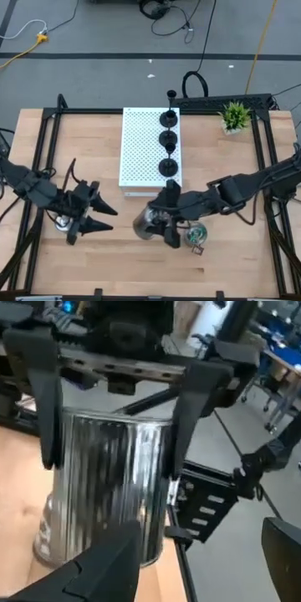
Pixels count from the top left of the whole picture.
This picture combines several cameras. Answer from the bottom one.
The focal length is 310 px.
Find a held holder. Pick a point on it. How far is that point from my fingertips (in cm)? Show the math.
Where the fingertips would meet: at (199, 529), depth ~ 11.0 cm
Held holder: at (107, 492), depth ~ 17.1 cm
Forward = object depth - fingertip depth = 17.1 - 11.0 = 6.1 cm
Right of the fingertips ~ -4.5 cm
Down from the fingertips ~ -0.9 cm
Total distance = sqrt(forward**2 + right**2 + down**2) = sqrt(6.1**2 + (-4.5)**2 + (-0.9)**2) = 7.6 cm
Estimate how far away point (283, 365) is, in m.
4.992
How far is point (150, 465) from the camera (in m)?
0.177
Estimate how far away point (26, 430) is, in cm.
62.8
